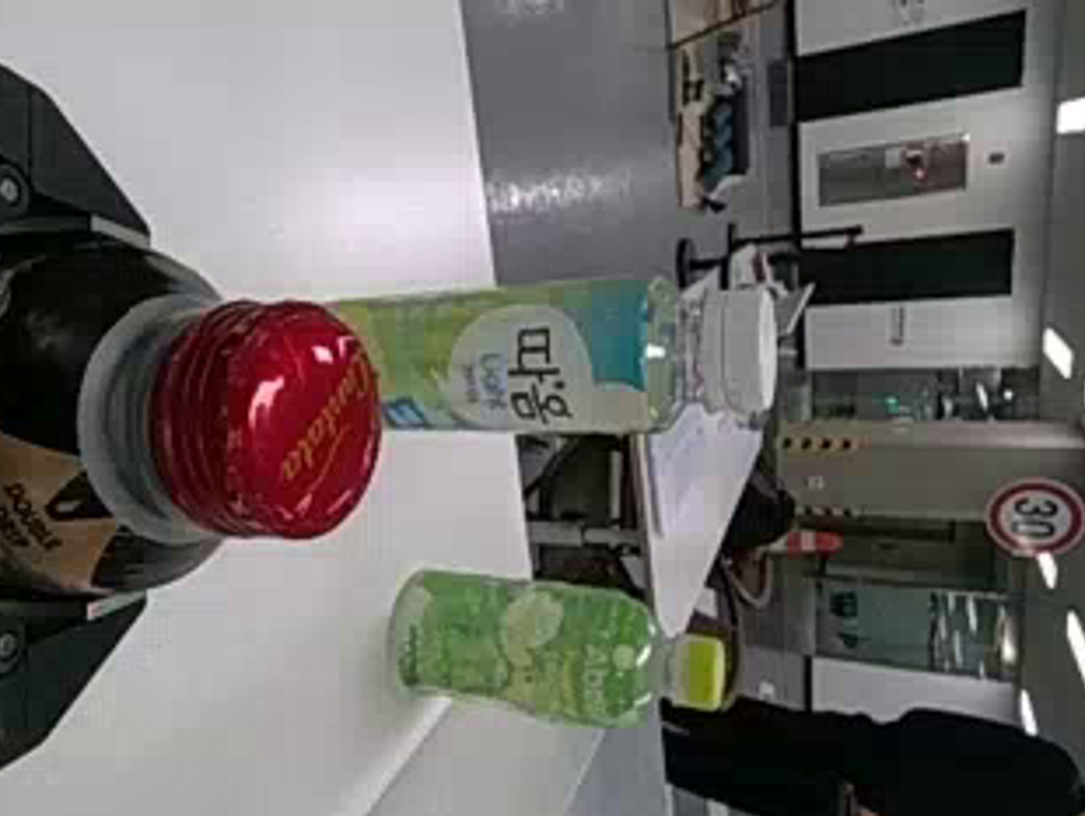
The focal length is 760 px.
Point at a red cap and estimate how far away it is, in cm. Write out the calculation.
Location: (267, 425)
Endpoints: (267, 306), (267, 534)
Size in the image = 534 - 306 = 228 px
Real size: about 3.3 cm
Distance from the camera = focal length * real size / size in the image = 760 * 3.3 / 228 = 11.0 cm
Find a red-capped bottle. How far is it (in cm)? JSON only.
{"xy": [96, 418], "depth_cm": 10.9}
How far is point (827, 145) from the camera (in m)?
7.706
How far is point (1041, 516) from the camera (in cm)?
417.7
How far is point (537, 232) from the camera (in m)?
2.833
